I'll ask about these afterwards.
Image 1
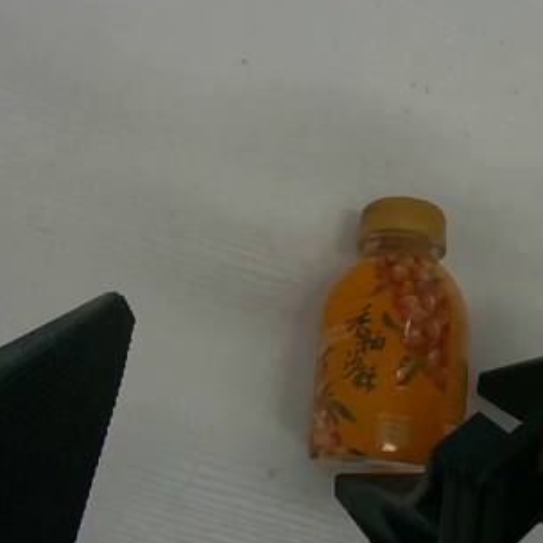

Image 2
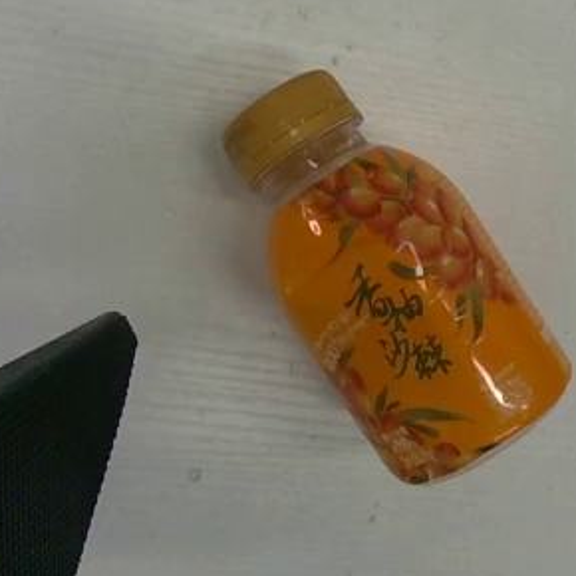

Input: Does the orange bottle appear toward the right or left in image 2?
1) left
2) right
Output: 2
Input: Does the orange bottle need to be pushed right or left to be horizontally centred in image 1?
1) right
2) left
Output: 2
